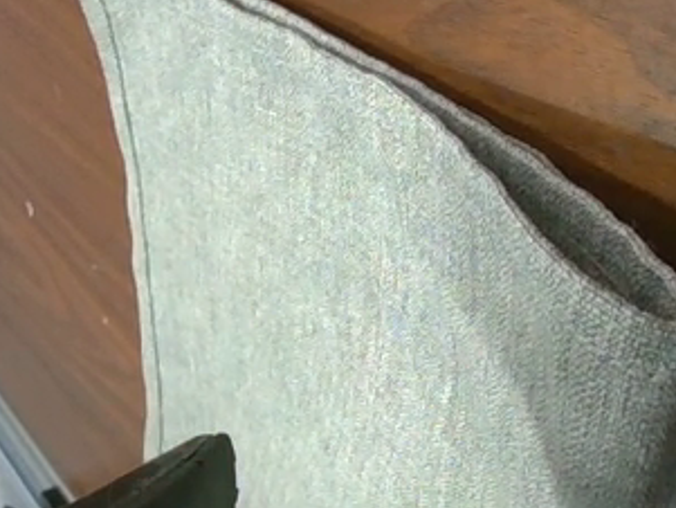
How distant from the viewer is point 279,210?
249 mm

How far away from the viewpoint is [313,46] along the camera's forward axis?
0.687 feet

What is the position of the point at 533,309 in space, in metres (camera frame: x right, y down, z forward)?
(0.036, 0.010, 0.159)

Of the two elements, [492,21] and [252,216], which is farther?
[252,216]

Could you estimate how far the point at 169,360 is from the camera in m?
0.35

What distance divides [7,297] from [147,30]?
35.4 centimetres

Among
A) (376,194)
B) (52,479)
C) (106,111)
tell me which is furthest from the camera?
(52,479)

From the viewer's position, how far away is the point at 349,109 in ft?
0.67

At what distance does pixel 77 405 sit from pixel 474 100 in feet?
1.33

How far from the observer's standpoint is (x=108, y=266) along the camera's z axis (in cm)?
39.9

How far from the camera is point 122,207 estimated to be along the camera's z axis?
36.2 cm

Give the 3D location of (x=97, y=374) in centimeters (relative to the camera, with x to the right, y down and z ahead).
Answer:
(-12.0, 6.2, 46.6)

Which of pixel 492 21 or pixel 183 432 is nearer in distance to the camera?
pixel 492 21

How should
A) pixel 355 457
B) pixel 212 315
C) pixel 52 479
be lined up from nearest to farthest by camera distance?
pixel 355 457
pixel 212 315
pixel 52 479

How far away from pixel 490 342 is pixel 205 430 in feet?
0.62

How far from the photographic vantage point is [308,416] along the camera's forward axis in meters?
0.27

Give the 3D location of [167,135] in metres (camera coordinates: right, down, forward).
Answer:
(-0.052, -0.036, 0.294)

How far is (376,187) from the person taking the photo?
8.02 inches

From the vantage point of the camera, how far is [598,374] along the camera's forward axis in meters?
0.14

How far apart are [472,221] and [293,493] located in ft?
0.49

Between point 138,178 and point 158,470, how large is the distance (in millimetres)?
210

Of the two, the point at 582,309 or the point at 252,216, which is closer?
the point at 582,309

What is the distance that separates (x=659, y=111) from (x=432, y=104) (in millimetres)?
53
